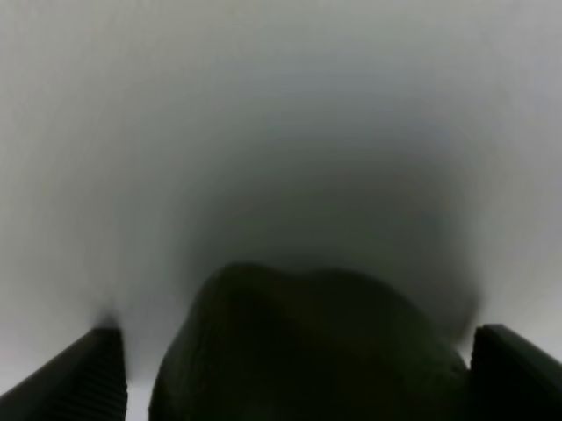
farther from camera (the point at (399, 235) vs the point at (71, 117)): point at (399, 235)
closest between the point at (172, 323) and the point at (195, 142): point at (195, 142)
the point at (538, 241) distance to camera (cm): 12
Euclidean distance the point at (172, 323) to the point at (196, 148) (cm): 4
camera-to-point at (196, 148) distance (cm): 10
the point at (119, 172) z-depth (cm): 10
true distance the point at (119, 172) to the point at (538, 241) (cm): 9
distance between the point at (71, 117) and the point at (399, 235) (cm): 7
